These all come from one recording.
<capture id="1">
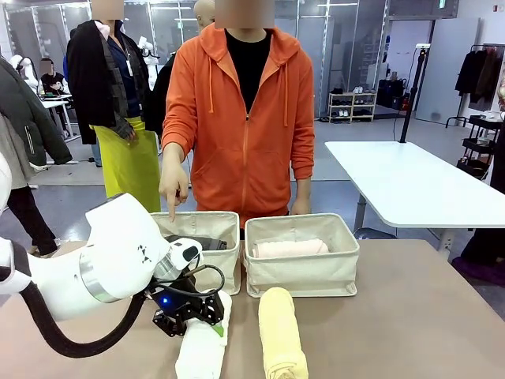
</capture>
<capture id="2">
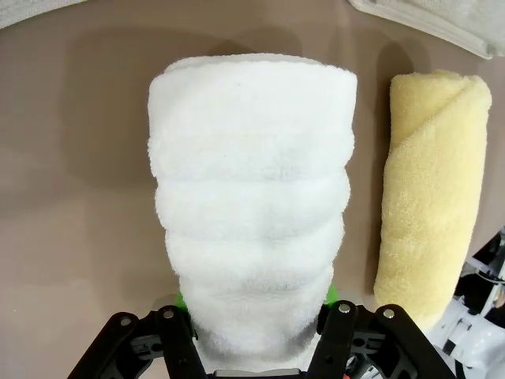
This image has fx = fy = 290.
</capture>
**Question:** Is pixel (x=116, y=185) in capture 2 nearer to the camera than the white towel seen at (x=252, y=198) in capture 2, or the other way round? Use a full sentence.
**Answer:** Of the white towel seen at (x=252, y=198) in capture 2 and pixel (x=116, y=185) in capture 2, the one in front from the camera's view is the white towel seen at (x=252, y=198) in capture 2.

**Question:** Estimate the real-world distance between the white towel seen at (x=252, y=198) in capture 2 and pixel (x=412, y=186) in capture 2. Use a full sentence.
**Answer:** From the white towel seen at (x=252, y=198) in capture 2 to pixel (x=412, y=186) in capture 2 it is 5.5 inches.

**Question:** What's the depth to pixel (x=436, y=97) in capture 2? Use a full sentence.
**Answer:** Measured from the camera, pixel (x=436, y=97) in capture 2 is 5.7 inches away.

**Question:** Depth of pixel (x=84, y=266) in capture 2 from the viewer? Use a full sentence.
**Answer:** Pixel (x=84, y=266) in capture 2 sits 5.4 inches from the camera.

